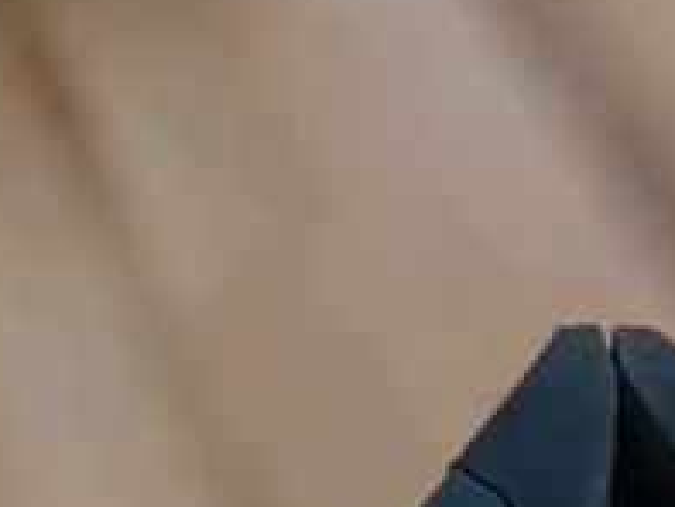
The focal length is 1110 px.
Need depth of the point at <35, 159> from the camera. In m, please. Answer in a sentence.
The point at <35, 159> has a depth from the camera of 0.272 m.
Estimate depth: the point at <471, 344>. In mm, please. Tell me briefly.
The point at <471, 344> sits 212 mm from the camera.
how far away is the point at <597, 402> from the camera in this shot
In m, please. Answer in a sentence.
The point at <597, 402> has a depth from the camera of 0.084 m.
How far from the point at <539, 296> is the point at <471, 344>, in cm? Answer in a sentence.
The actual distance between the point at <471, 344> and the point at <539, 296> is close to 1.6 cm.
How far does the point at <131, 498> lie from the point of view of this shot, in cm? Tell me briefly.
The point at <131, 498> is at a depth of 23.7 cm.
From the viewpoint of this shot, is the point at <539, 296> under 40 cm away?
yes
